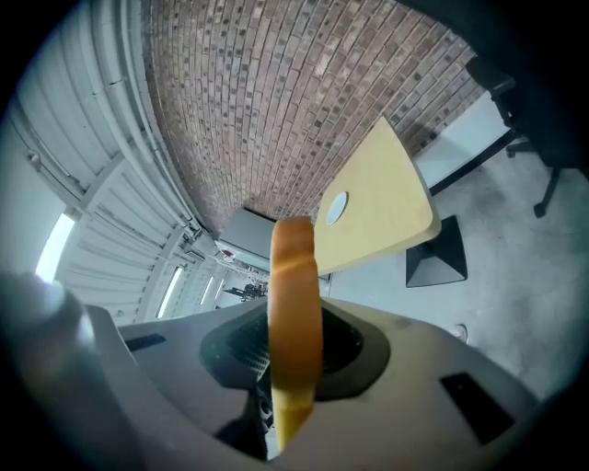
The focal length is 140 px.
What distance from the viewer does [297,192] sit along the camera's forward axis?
54.08 inches

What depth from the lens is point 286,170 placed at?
1.166 m

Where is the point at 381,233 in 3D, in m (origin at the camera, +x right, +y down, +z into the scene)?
(0.193, 0.001, 0.284)

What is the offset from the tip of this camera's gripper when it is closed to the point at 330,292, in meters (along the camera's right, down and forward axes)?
(0.470, 0.732, 1.620)

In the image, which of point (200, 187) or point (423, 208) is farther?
point (200, 187)

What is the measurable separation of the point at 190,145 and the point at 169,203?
1.143m

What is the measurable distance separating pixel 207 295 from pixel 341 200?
6.554m

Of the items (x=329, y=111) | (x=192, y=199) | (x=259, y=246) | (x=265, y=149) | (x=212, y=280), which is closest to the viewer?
(x=329, y=111)

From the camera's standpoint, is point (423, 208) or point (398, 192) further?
point (398, 192)

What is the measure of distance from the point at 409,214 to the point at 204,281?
264.73 inches

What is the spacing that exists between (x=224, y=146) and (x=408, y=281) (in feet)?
6.143

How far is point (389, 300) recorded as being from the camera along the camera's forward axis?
35.58 inches

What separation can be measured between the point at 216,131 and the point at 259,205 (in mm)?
1012

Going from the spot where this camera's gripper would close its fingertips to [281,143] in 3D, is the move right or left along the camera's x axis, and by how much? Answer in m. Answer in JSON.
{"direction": "left", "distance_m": 0.102}

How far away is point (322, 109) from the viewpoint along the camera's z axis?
66.0 centimetres

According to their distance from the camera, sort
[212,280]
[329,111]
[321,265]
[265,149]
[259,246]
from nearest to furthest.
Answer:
[321,265] → [329,111] → [265,149] → [259,246] → [212,280]

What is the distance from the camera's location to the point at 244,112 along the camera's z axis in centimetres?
76.9

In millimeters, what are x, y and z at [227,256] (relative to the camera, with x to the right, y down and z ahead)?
(-1013, 351, 1941)

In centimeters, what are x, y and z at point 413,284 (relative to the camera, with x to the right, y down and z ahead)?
(80.6, 35.6, 75.1)

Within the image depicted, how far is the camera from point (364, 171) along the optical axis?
1.562ft

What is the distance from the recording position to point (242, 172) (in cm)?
133.0

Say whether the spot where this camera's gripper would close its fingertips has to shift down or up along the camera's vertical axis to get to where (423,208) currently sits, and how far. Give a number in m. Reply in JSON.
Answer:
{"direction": "up", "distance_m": 0.096}

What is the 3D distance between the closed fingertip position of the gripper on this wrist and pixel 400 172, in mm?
376

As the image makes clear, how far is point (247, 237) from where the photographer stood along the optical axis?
5.687ft

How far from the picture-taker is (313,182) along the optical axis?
1.198 metres

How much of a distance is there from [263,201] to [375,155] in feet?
4.717

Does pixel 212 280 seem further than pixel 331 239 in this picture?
Yes
